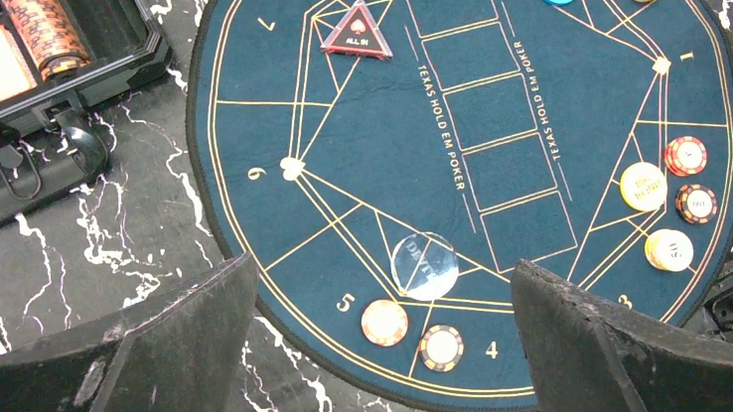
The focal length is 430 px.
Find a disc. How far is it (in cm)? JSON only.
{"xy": [423, 264], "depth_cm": 40.7}
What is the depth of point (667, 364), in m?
0.066
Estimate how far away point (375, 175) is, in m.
0.414
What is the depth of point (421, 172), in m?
0.419
